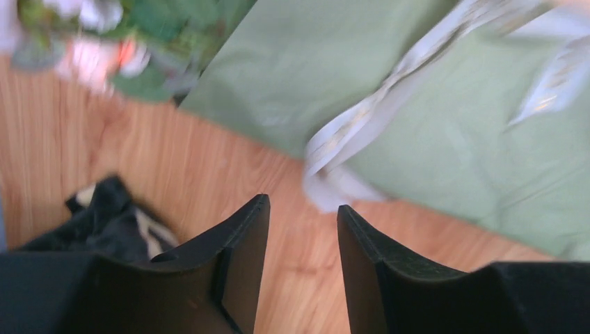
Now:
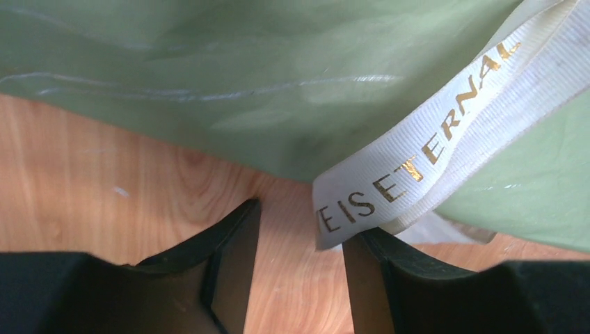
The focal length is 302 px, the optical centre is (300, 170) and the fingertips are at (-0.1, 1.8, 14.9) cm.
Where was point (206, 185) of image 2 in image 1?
[261, 162]
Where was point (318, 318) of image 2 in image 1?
[310, 251]
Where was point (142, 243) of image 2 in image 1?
[226, 193]
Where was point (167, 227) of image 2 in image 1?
[239, 185]
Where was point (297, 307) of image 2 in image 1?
[299, 241]
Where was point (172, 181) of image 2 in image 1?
[246, 160]
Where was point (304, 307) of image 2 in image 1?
[302, 243]
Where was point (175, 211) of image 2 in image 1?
[244, 176]
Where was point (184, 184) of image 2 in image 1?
[251, 161]
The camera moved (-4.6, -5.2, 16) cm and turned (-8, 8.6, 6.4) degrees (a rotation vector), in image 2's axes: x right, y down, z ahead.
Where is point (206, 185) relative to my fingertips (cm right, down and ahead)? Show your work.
Match in image 1: (261, 162)
Lens distortion: small
Corrected for the turn = (261, 162) rotated by (8, -8.6, -6.4) degrees = (210, 126)
Disparity in y = 126 − 185 = -59 px
Pixels from centre = 126 − 170 = -44 px
Depth = (focal length × move down − pixels from centre × move ahead) / disparity = (302 × (-5.2) − (-44) × 16) / (-59) = (-1570.4 − (-704)) / (-59) = -866.4 / (-59) = 14.7 cm
Right of the camera = (x − centre x) × depth / focal length = (206 − 300) × 14.7 / 302 = -4.6 cm
Down from the camera = (y − centre y) × depth / focal length = (185 − 170) × 14.7 / 302 = 0.7 cm
Offset = (right, down, depth) − fingertips = (-4.6, 0.7, 14.7) − (-0.1, 1.8, 14.9) = (-4.5, -1.1, -0.2) cm
Between the fingers? maybe
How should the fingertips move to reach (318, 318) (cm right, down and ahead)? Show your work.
Match in image 1: (310, 251)
Lens distortion: small
Corrected for the turn = (310, 251) rotated by (8, -8.6, -6.4) degrees = (271, 208)
Disparity in y = 208 − 318 = -110 px
Pixels from centre = 208 − 170 = 38 px
Depth = (focal length × move down − pixels from centre × move ahead) / disparity = (302 × (-5.2) − 38 × 16) / (-110) = (-1570.4 − 608) / (-110) = -2178.4 / (-110) = 19.8 cm
Right of the camera = (x − centre x) × depth / focal length = (318 − 300) × 19.8 / 302 = 1.2 cm
Down from the camera = (y − centre y) × depth / focal length = (318 − 170) × 19.8 / 302 = 9.7 cm
Offset = (right, down, depth) − fingertips = (1.2, 9.7, 19.8) − (-0.1, 1.8, 14.9) = (1.3, 7.9, 4.9) cm
Between the fingers? no
